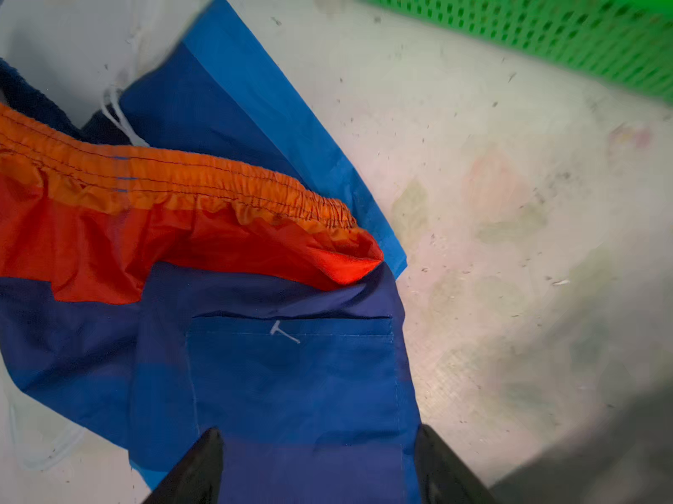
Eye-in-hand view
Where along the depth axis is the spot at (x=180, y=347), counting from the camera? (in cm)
~17.7 cm
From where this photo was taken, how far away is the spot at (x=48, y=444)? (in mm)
~247 mm
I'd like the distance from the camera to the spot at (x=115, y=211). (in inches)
~7.3 in
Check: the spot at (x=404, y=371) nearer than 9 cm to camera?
Nope
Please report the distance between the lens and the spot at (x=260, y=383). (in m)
~0.170 m
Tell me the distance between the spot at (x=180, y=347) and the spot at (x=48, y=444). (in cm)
~22.7 cm
